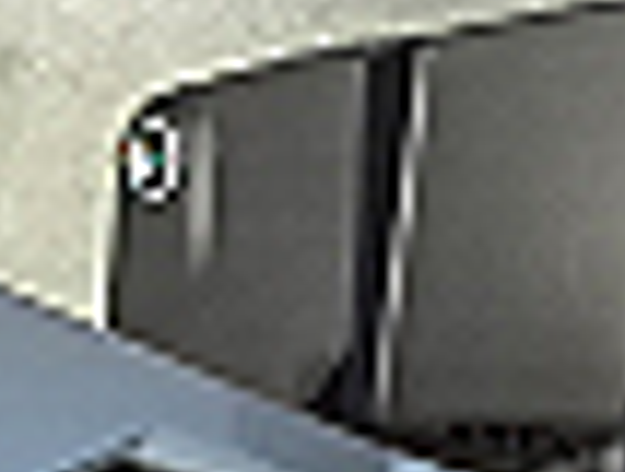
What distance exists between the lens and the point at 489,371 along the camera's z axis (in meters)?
0.58

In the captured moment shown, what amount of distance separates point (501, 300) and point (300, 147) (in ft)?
0.54

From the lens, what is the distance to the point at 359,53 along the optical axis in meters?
0.66

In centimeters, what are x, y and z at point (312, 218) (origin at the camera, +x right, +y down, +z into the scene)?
(0.2, -1.0, 65.4)

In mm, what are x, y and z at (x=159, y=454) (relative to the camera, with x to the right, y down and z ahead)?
(-43, 63, 316)

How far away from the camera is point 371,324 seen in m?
0.63

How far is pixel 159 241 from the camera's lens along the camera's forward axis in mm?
741

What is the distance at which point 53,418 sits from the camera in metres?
0.29

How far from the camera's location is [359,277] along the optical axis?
629mm

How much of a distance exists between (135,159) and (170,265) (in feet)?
0.24

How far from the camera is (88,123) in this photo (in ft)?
3.99

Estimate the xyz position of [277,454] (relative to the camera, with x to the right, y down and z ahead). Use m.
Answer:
(-0.011, 0.072, 0.353)

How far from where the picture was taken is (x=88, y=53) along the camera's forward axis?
1.22 m

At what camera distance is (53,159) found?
125.8 cm
